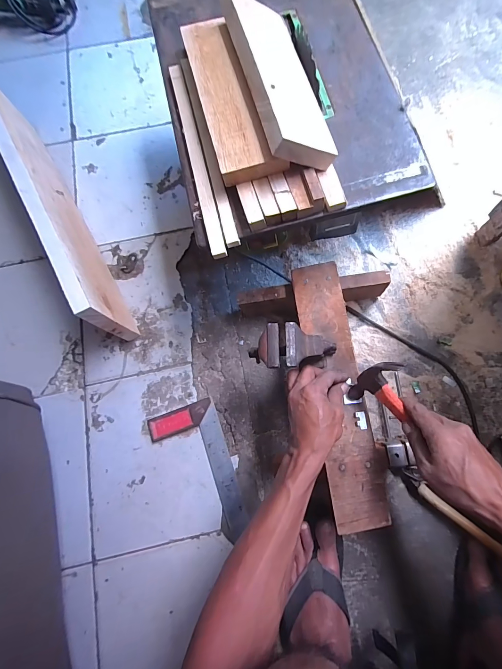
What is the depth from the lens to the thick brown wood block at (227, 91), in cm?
41.6
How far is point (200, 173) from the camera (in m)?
0.423
